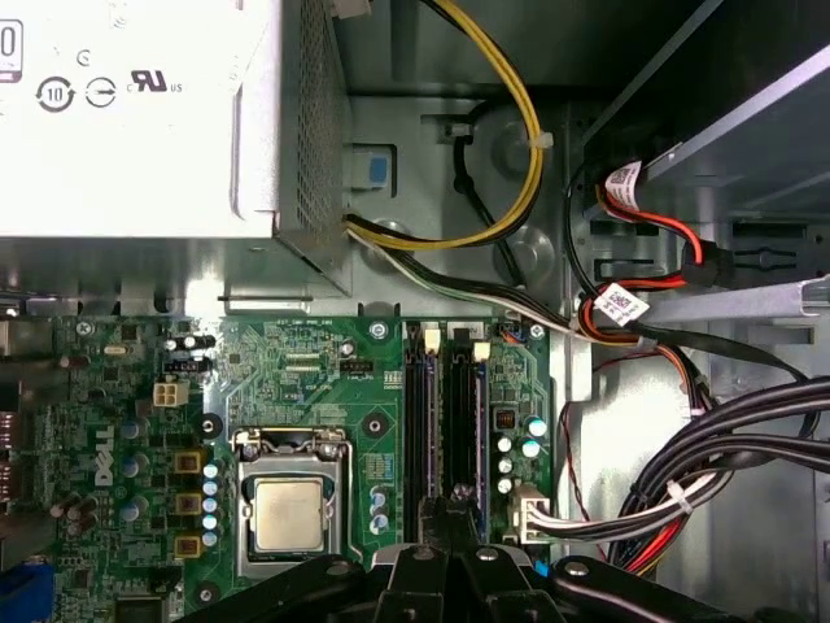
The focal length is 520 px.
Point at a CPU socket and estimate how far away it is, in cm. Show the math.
Pixel: (295, 474)
Endpoints: (237, 503), (348, 503)
Size in pixels = 348 - 237 = 111 px
Real size: about 4.8 cm
Distance from the camera = focal length * real size / size in pixels = 520 * 4.8 / 111 = 22.5 cm
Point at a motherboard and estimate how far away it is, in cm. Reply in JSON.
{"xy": [188, 457], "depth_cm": 22.5}
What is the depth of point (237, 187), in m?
0.094
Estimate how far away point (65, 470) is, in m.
0.229
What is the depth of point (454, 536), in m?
0.124
